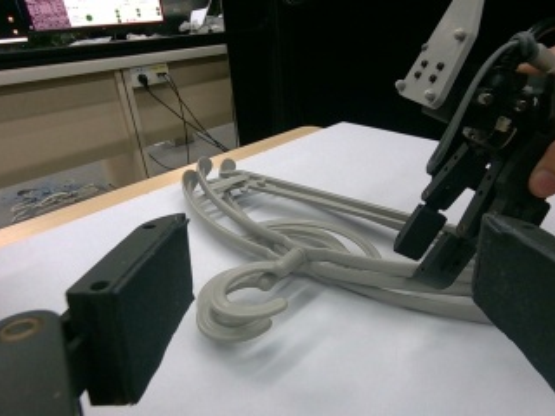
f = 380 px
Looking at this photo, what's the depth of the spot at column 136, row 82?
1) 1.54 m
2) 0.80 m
1
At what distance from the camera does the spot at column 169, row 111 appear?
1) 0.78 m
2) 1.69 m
2
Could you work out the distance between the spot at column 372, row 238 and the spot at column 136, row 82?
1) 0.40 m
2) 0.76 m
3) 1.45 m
3
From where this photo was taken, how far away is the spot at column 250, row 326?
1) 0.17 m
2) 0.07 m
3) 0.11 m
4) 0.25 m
4
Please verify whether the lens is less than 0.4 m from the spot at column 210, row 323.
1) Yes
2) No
1
